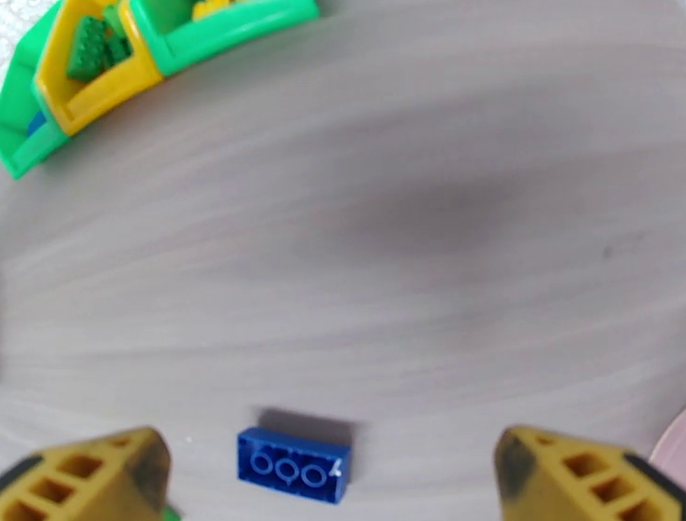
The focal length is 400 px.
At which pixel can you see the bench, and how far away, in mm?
(413, 255), 206 mm

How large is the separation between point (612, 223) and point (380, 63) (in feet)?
0.553

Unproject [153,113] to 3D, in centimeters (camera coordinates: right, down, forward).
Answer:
(-15.3, -12.0, 27.1)

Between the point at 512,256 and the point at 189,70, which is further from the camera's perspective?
the point at 189,70

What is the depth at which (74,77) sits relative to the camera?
25.5 centimetres

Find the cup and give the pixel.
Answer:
[685, 444]

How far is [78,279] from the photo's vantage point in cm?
28.0

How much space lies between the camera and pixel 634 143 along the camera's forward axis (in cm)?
17.3

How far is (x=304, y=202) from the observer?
0.740ft

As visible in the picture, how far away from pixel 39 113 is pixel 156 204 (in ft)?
0.708

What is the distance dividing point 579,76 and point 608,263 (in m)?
0.116

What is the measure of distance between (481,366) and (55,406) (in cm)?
38.3

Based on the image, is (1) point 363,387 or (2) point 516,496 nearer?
(2) point 516,496

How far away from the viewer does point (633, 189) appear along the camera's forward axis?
17.2 cm

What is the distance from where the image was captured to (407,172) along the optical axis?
0.690 ft

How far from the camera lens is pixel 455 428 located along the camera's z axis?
0.190 metres

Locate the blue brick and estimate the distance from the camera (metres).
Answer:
(294, 466), 0.190 metres

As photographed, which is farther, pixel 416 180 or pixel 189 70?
pixel 189 70

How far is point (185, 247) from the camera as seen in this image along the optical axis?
0.247 meters

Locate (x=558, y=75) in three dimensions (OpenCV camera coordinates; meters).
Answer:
(0.133, -0.113, 0.189)
